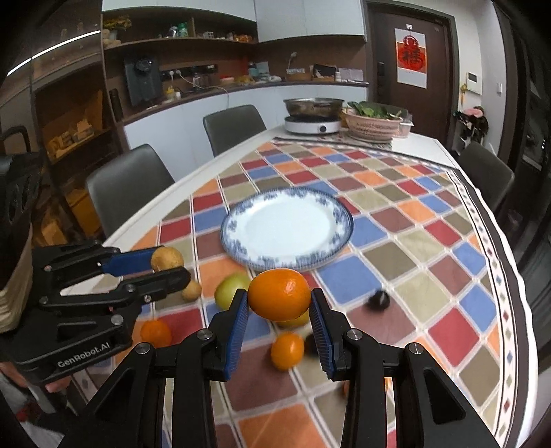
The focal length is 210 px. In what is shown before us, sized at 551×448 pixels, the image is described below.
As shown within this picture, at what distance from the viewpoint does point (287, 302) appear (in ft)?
0.347

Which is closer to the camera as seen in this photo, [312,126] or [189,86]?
[312,126]

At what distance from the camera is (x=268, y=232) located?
0.346 m

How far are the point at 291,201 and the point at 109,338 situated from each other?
1.218 feet

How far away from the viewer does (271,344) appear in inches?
8.18

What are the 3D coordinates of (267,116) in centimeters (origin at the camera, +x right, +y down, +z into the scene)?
(-10.2, -109.3, 170.2)

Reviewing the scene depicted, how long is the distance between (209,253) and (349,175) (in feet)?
1.213

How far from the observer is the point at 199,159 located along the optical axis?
119.7 cm

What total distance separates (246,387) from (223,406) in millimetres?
33

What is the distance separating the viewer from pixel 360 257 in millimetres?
288

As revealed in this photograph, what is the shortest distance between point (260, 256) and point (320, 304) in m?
0.206

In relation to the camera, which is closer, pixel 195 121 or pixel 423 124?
pixel 195 121

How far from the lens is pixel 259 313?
0.112m

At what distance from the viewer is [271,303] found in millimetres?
107

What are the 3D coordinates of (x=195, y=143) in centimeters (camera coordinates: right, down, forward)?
(-50.3, -56.9, 112.3)

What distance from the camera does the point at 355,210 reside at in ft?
1.228

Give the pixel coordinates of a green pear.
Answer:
[232, 290]

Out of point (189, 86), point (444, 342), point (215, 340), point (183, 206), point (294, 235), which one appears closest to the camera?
point (215, 340)

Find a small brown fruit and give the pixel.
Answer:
(192, 290)
